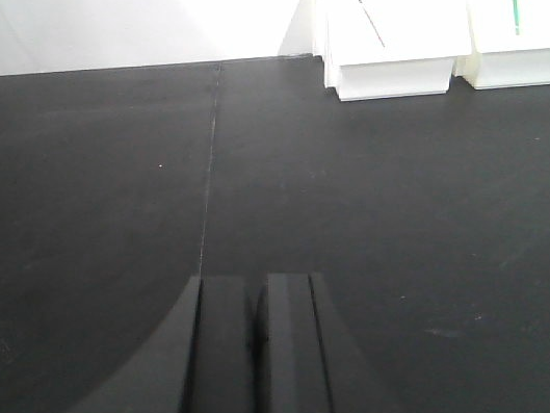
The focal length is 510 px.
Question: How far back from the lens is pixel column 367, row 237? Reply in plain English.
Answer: I'd say 39.6 centimetres.

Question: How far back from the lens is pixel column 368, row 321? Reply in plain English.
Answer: I'd say 32.6 centimetres.

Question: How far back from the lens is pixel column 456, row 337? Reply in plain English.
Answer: I'd say 31.4 centimetres.

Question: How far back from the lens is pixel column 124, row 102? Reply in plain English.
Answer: I'd say 65.5 centimetres.

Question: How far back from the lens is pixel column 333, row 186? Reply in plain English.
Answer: I'd say 46.0 centimetres.

